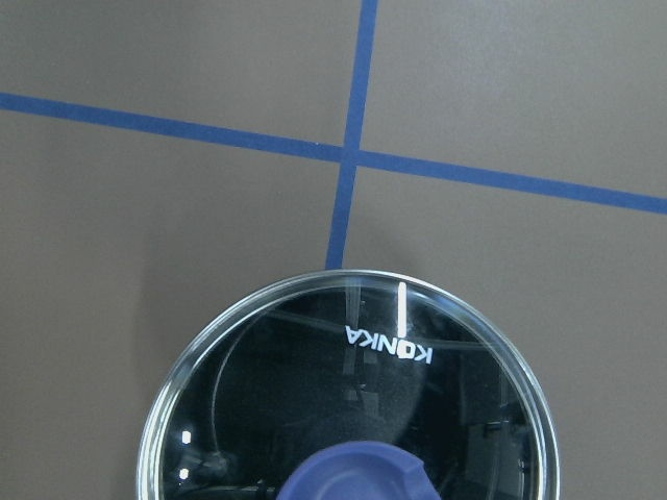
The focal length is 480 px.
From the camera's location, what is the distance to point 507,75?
11.79 inches

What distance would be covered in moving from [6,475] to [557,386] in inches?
13.07

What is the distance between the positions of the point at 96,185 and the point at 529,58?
0.904 ft

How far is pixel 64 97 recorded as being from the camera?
288mm

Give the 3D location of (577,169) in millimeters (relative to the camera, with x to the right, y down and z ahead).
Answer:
(151, -51, 300)

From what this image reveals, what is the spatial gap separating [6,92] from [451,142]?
0.269 m

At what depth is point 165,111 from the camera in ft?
0.953

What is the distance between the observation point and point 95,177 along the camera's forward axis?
288 mm

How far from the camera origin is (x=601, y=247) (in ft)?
0.982

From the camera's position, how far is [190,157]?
11.43 inches

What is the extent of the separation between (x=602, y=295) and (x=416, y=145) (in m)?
0.148

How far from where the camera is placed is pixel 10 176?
286mm

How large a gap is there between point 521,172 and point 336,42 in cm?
13.9

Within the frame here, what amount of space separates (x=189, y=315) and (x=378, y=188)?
13.7 centimetres

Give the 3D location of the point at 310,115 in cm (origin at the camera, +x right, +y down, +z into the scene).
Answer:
(-1.4, -8.3, 29.4)

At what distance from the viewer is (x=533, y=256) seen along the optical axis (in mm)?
297

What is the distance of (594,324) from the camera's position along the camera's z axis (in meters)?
0.298

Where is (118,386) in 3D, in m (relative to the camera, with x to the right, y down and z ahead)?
(-0.127, 0.080, 0.285)
